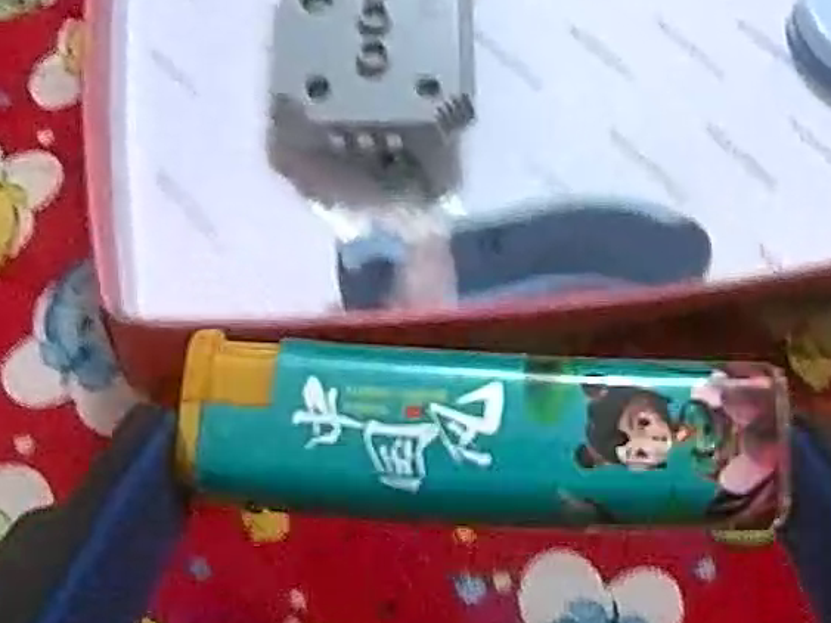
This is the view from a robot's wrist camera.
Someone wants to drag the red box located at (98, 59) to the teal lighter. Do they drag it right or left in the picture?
right
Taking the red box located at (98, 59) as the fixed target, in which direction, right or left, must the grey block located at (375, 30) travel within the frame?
left
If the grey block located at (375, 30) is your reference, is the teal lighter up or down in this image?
down
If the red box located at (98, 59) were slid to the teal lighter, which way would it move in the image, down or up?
down
